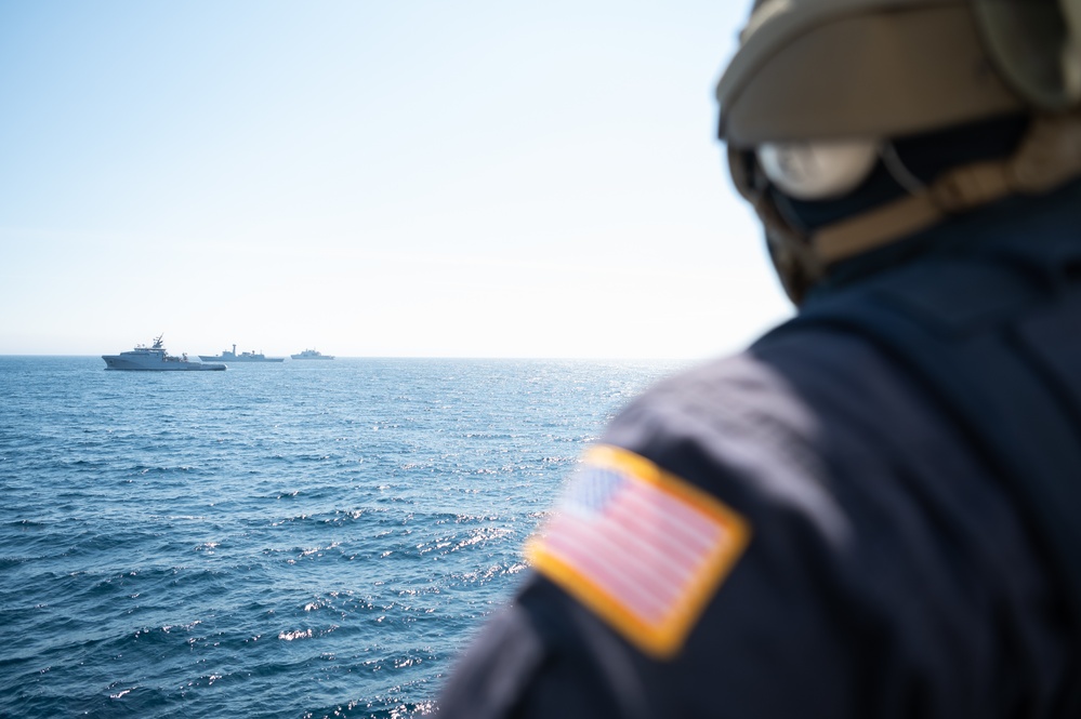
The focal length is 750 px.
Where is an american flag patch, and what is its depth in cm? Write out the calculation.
Position in the image: (638, 546)
Opposite edges: (563, 498), (712, 594)
Size in the image = sqrt((712 - 563)^2 + (594 - 498)^2) = 177 px
True size: about 7.0 cm
Distance from the camera = focal length * true size / size in the image = 750 * 7.0 / 177 = 29.7 cm
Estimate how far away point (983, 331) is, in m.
0.32
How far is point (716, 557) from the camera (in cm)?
28.4
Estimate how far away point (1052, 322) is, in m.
0.33
